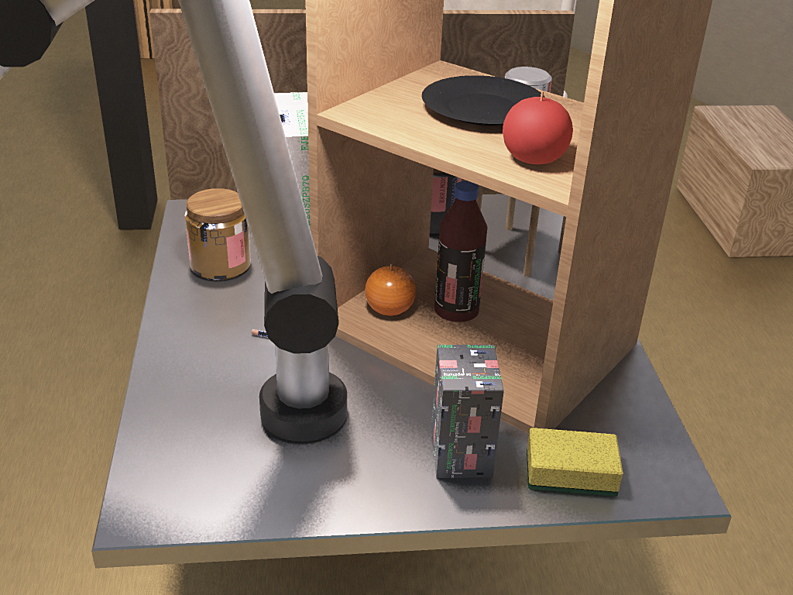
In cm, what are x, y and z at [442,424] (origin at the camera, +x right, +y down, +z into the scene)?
(4.9, 13.5, 100.1)

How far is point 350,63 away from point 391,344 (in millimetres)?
361

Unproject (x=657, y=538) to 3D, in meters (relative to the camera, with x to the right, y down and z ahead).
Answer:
(0.495, 0.456, 1.773)

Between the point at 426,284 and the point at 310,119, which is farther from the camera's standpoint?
the point at 426,284

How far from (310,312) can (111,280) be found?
1586 millimetres

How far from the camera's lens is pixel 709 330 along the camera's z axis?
92.31 inches

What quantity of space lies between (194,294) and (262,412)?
305 mm

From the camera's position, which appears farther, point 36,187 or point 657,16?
point 36,187

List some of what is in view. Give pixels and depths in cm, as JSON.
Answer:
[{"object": "bottle", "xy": [461, 256], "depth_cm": 121.6}, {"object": "plate", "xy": [476, 98], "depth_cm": 115.1}]

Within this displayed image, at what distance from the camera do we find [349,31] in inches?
43.08

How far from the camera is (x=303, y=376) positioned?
3.469 feet

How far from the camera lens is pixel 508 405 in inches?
44.62

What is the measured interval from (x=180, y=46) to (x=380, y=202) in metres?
0.50

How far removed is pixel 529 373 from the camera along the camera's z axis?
118.6cm

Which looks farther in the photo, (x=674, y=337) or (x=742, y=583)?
(x=674, y=337)

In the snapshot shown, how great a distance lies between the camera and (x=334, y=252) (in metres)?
1.24

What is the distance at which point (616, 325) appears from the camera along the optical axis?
3.818 feet

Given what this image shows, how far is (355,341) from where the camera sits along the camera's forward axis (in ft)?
4.07
